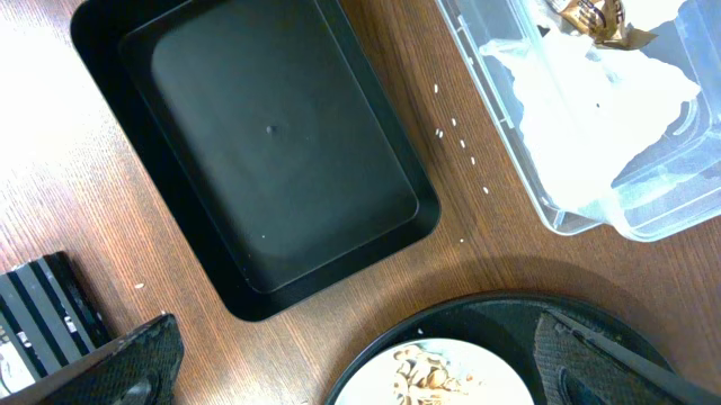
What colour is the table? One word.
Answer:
Brown
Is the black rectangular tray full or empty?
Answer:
Nearly empty, just tiny specks
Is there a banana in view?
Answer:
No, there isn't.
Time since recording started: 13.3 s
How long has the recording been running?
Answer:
The recording has been running for 13.3 s.
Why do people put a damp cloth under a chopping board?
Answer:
It stops the board from slipping while they cut.
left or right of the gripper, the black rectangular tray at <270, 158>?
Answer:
left
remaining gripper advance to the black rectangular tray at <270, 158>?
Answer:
23 centimetres
